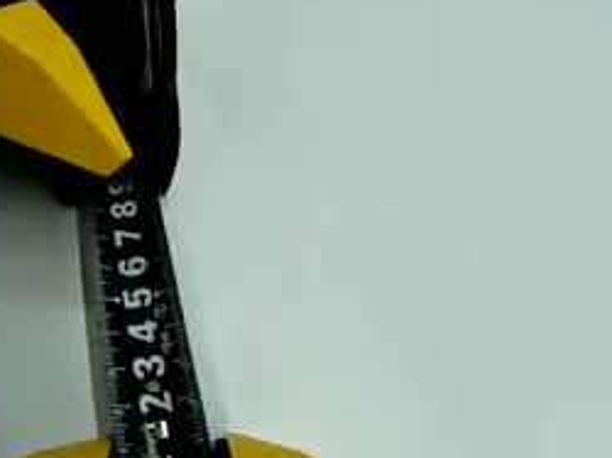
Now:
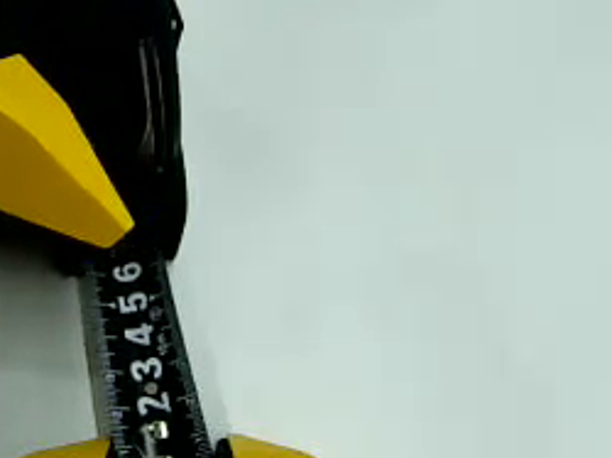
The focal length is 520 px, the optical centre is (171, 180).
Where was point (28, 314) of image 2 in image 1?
[27, 240]
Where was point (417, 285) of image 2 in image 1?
[401, 232]
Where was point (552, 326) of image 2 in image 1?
[531, 282]
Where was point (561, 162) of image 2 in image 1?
[546, 131]
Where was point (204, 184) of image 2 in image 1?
[200, 129]
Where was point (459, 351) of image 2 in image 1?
[440, 297]
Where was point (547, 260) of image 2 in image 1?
[528, 220]
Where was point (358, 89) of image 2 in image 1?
[351, 50]
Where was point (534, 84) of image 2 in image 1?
[523, 57]
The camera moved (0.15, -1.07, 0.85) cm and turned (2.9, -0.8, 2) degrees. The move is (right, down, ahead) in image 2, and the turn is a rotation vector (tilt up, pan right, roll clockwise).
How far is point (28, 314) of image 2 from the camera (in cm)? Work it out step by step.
Same point in image 1: (27, 240)
Lens distortion: too large to triangulate
Depth: about 15.3 cm
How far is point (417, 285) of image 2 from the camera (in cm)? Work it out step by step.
Same point in image 1: (401, 232)
Lens distortion: too large to triangulate
Depth: about 15.0 cm
